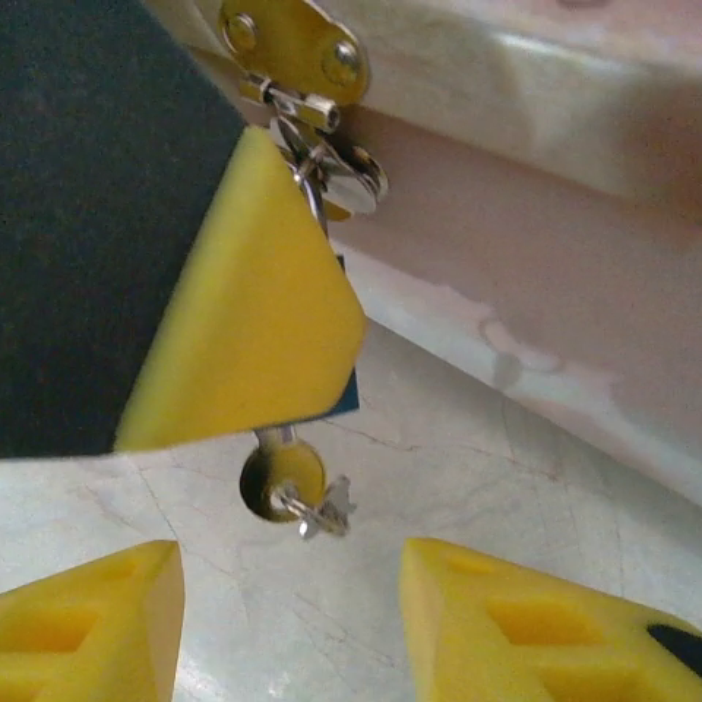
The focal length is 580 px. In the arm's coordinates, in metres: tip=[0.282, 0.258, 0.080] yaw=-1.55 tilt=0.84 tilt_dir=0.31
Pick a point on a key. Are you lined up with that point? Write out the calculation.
Key: pixel (290, 480)
Where the gripper would land if lowered straight down: (368, 561)
Offset right in the image ≈ 0.003 m
Offset up in the image ≈ 0.013 m
Image right, in the arm's axes = (cos(yaw), sin(yaw)) = (cos(-1.55), sin(-1.55)) = (0.021, -1.000)
Image up, in the arm's axes = (-sin(yaw), cos(yaw)) = (1.000, 0.021)
Move = offset right × image right + offset up × image up = 0.003 × (0.021, -1.000) + 0.013 × (1.000, 0.021) = (0.013, -0.003) m
New position = tip + move = (0.282, 0.258) + (0.013, -0.003) = (0.295, 0.255) m
Distance to move = √(0.013² + (-0.003)²) = 0.013 m
Lined up (within 0.02 m)? 0.013 < 0.02, so yes
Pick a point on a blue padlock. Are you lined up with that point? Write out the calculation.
Blue padlock: pixel (348, 388)
Where the gripper would land if lowered straight down: (368, 561)
Offset right in the image ≈ 0.014 m (measured parallel to the ground, though from here the point appears left of the landing spot)
Offset up in the image ≈ 0.027 m
Image right, in the arm's axes = (cos(yaw), sin(yaw)) = (cos(-1.55), sin(-1.55)) = (0.021, -1.000)
Image up, in the arm's axes = (-sin(yaw), cos(yaw)) = (1.000, 0.021)
Move = offset right × image right + offset up × image up = 0.014 × (0.021, -1.000) + 0.027 × (1.000, 0.021) = (0.027, -0.013) m
New position = tip + move = (0.282, 0.258) + (0.027, -0.013) = (0.309, 0.245) m
Distance to move = √(0.027² + (-0.013)²) = 0.030 m
Lined up (within 0.02 m)? 0.030 ≥ 0.02, so no
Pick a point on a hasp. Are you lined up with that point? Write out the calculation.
Hasp: pixel (284, 40)
Where the gripper would land if lowered straight down: (368, 561)
Offset right in the image ≈ 0.015 m (measured parallel to the ground, though from here the point appears left of the landing spot)
Offset up in the image ≈ 0.062 m
Image right, in the arm's axes = (cos(yaw), sin(yaw)) = (cos(-1.55), sin(-1.55)) = (0.021, -1.000)
Image up, in the arm's axes = (-sin(yaw), cos(yaw)) = (1.000, 0.021)
Move = offset right × image right + offset up × image up = 0.015 × (0.021, -1.000) + 0.062 × (1.000, 0.021) = (0.062, -0.014) m
New position = tip + move = (0.282, 0.258) + (0.062, -0.014) = (0.344, 0.244) m
Distance to move = √(0.062² + (-0.014)²) = 0.064 m
Lined up (within 0.02 m)? 0.064 ≥ 0.02, so no
